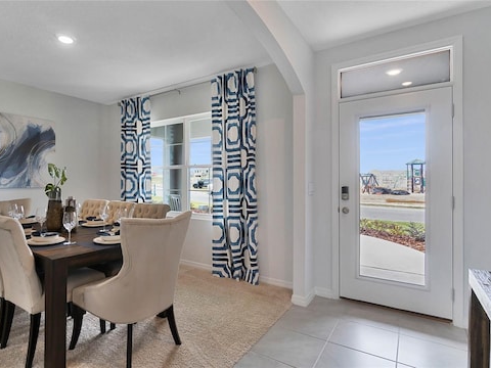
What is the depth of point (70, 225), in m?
2.079
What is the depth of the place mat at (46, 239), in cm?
197.6
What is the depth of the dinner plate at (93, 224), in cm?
274.2
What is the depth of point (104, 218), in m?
2.588
